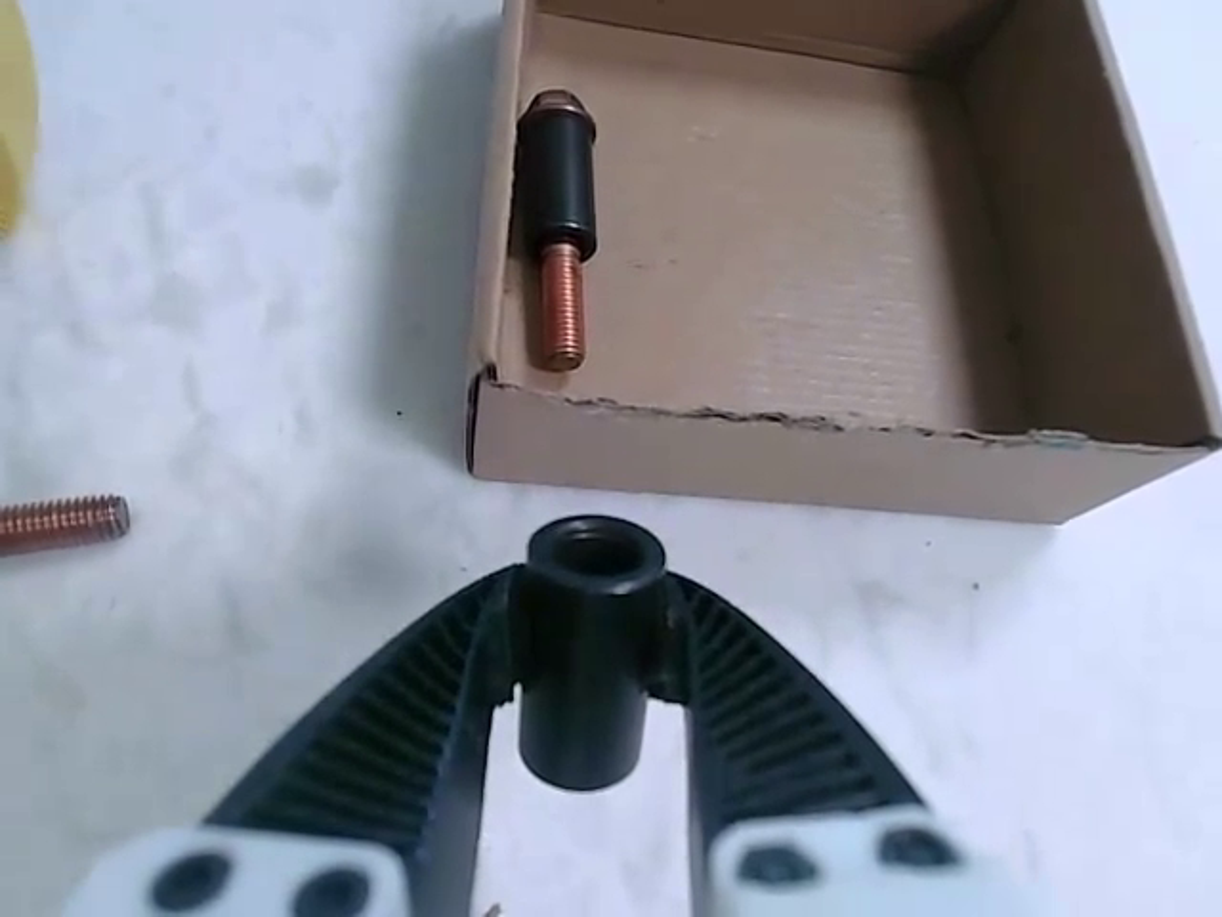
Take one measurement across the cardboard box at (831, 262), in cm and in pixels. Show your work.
True span ~ 15.2 cm
Edge pixels: (478, 262), (1177, 262)
Span in pixels = 1177 - 478 = 699 px
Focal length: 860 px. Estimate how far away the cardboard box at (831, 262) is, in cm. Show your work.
Depth = focal length * true span / span in pixels = 860 * 15.2 / 699 = 18.7 cm
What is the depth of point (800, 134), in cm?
25.1
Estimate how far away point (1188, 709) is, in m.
0.204
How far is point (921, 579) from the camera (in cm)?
20.6
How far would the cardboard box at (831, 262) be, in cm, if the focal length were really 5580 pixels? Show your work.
Depth = focal length * true span / span in pixels = 5580 * 15.2 / 699 = 121.3 cm
